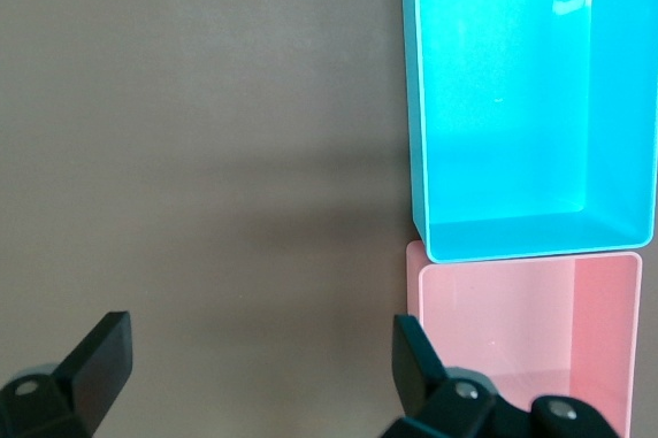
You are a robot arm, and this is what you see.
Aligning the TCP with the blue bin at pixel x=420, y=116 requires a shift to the right.
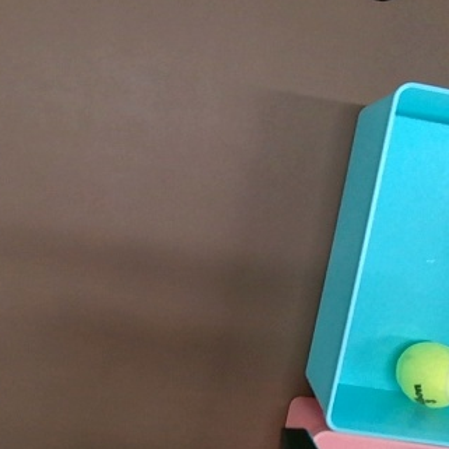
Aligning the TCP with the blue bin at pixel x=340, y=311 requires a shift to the right.
